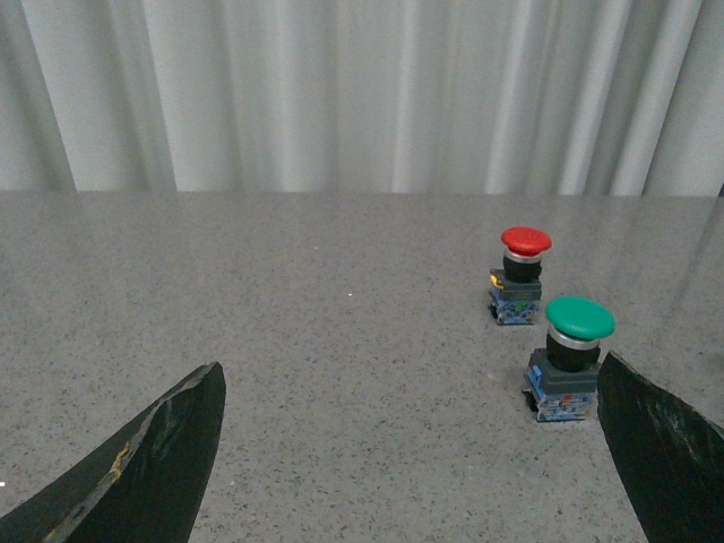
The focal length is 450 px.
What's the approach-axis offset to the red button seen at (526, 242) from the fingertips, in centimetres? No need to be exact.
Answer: 23 cm
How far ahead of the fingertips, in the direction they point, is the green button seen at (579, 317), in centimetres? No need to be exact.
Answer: 13 cm
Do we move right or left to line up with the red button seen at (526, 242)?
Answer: right
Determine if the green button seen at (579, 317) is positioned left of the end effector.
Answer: no
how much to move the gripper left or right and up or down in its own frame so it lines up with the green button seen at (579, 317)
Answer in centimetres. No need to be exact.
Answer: 12 cm to the right / 8 cm down
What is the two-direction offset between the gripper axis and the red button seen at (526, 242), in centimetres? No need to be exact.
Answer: 12 cm to the right / 8 cm down
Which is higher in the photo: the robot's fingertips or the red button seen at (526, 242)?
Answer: the red button seen at (526, 242)
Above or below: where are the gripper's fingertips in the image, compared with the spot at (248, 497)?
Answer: above
